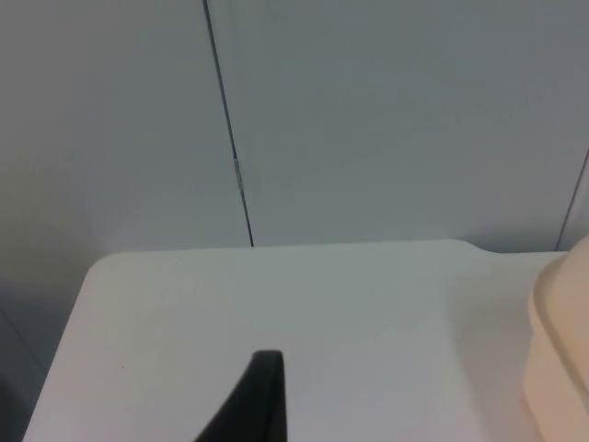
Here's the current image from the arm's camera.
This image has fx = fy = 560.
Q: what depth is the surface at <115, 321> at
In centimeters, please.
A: ~67 cm
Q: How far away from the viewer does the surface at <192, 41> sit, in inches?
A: ~21 in
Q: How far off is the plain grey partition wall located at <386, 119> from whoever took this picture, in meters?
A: ~0.61 m
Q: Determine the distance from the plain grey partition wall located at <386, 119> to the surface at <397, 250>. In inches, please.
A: ~8 in
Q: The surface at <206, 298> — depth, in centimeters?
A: ~69 cm
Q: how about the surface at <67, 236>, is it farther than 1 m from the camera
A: no
